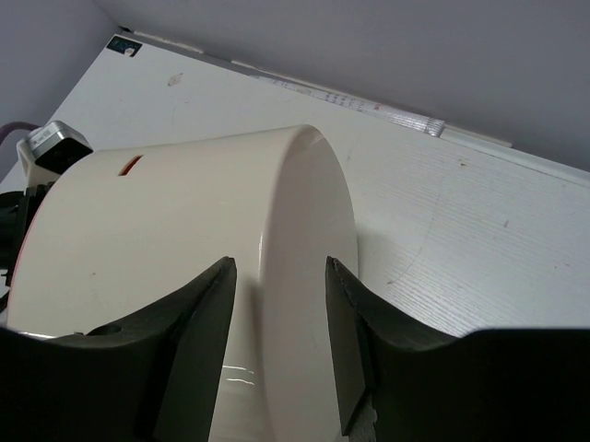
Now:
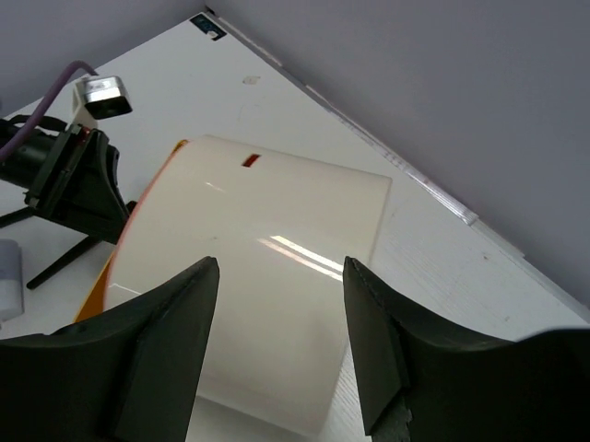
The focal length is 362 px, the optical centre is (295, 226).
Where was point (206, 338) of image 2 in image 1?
on the gripper
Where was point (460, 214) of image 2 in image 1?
[423, 127]
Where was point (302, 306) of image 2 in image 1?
hidden
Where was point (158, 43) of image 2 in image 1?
[85, 83]
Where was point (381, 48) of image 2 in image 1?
out of view
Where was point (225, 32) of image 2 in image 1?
[141, 44]
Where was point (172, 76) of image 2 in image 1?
[105, 109]
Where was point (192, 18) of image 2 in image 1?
[108, 44]
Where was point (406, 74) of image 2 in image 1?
out of view
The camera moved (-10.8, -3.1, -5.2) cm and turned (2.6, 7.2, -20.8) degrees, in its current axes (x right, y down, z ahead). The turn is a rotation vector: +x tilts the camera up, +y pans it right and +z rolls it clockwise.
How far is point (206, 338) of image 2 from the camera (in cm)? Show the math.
In image 1: it moves with the camera, so can't triangulate
Estimated depth ≈ 13.2 cm
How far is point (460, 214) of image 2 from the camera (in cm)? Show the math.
In image 1: (423, 127)
Lens distortion: small
Without the rotation = (423, 127) rotated by (-2.6, -7.2, 20.8) degrees = (396, 189)
Disparity in x = 396 - 460 = -64 px
Pixels from centre = 396 - 295 = 101 px
Depth = (focal length * move right - pixels from centre * move ahead) / disparity = (362 * (-10.8) - 101 * (-5.2)) / (-64) = (-3909.6 - (-525.2)) / (-64) = -3384.4 / (-64) = 52.9 cm
